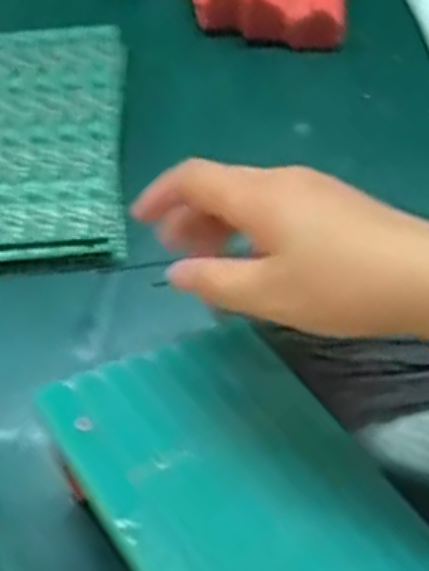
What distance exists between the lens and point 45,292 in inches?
20.17

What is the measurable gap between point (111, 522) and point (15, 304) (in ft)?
0.60

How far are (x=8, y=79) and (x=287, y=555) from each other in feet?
1.19

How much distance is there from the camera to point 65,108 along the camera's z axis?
0.56 meters

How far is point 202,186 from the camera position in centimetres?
38.0

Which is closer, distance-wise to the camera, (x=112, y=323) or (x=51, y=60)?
(x=112, y=323)

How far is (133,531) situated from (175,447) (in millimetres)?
49

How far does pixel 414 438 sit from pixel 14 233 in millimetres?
263

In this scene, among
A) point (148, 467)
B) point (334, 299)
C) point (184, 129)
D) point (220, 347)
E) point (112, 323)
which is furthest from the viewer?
point (184, 129)

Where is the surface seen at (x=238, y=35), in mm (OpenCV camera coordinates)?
(18, -188, 618)

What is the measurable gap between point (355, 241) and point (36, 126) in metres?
0.29

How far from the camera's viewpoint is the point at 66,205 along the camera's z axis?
52.3 cm

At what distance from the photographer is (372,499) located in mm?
424

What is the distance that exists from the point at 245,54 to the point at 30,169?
7.16 inches

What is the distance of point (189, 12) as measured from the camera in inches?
24.90

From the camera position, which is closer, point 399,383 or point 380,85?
point 399,383

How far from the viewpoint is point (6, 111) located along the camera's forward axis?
1.849 feet

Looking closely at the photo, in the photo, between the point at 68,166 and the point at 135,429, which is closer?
the point at 135,429

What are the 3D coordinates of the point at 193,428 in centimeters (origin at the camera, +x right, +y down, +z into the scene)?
(-1.0, 6.8, 41.3)

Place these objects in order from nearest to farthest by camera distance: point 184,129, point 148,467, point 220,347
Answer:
point 148,467 → point 220,347 → point 184,129

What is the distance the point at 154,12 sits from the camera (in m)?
0.64

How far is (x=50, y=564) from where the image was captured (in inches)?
17.31

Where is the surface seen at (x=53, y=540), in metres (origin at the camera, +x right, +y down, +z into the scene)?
(-0.085, 0.132, 0.449)
